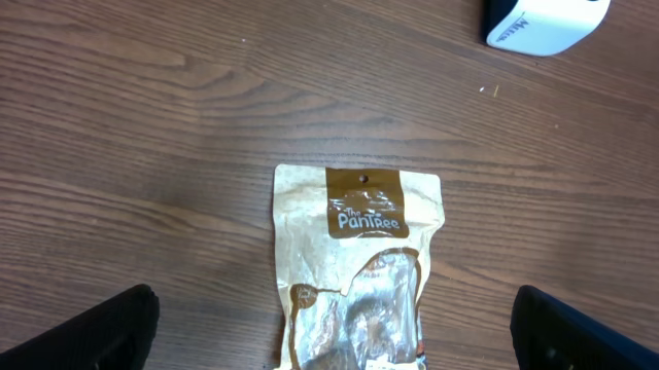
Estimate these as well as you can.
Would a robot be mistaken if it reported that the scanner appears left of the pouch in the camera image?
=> yes
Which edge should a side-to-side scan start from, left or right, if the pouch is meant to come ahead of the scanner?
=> left
